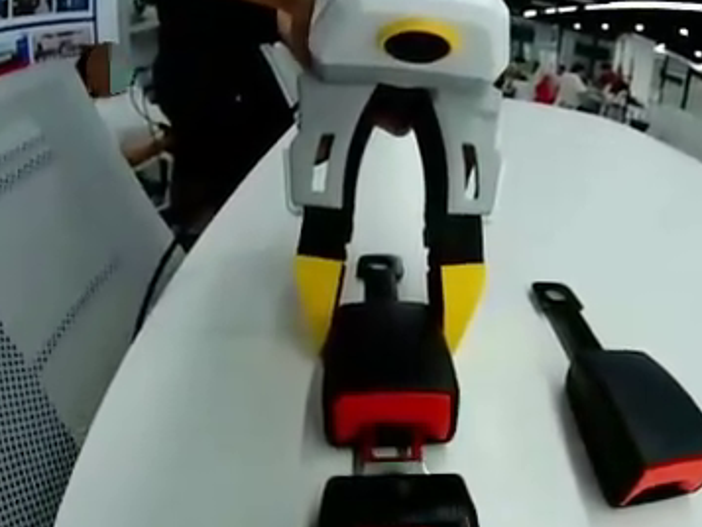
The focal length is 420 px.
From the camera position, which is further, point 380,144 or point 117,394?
point 380,144

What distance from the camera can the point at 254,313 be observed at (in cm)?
23.6

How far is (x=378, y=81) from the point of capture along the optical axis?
16.4cm

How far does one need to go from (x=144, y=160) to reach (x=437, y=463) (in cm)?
161.5

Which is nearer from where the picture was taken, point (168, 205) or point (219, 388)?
point (219, 388)

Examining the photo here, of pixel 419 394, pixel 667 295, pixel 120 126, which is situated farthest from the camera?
pixel 120 126

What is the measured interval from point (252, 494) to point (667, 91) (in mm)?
6507

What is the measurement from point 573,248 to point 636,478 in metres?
0.24

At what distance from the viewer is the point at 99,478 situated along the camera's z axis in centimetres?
13.8

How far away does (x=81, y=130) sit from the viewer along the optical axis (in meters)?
0.24

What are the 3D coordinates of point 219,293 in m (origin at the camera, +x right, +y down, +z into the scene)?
(-0.084, 0.017, 0.257)

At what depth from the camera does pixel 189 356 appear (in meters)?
0.20

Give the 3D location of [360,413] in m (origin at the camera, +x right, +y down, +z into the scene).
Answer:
(0.003, 0.053, 0.141)

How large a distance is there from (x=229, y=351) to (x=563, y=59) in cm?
628.7

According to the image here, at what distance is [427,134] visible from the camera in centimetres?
19.2

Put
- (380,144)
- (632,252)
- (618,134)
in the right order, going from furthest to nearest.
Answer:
(618,134), (380,144), (632,252)

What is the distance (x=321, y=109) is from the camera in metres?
0.17

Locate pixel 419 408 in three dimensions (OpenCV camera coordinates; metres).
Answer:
(0.024, 0.051, 0.139)

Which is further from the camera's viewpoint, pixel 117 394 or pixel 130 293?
pixel 130 293

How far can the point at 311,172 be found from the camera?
0.18m

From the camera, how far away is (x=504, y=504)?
12.6cm

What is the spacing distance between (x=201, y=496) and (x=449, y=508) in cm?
9.5

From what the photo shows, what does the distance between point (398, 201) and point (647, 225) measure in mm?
277
